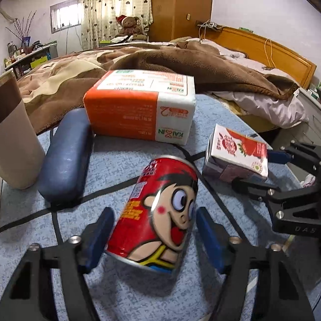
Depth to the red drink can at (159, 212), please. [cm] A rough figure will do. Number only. 9
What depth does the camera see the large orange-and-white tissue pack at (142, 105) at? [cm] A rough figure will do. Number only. 16
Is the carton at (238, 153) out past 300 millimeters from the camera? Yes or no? no
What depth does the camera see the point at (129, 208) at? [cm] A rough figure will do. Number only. 10
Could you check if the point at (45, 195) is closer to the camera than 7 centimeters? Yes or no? no
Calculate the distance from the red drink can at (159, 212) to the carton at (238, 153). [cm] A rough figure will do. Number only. 11
